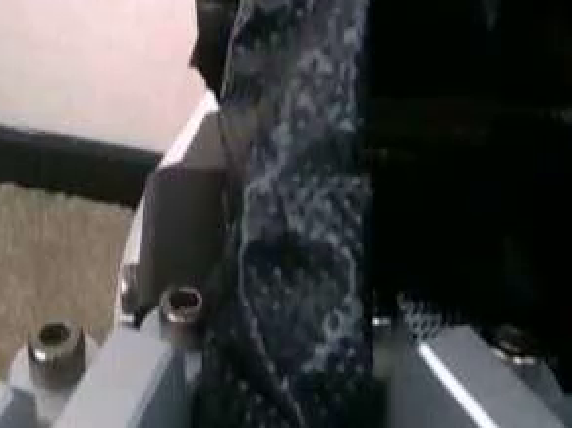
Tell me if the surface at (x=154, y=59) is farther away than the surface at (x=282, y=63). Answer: yep
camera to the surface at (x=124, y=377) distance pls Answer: 78 mm
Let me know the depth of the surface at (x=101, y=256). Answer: 531 mm
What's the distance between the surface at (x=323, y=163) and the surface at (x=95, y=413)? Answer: 39 mm
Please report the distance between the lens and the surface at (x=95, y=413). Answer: 73 mm
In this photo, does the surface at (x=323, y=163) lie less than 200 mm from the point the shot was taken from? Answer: yep
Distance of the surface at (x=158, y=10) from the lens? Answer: 448 mm
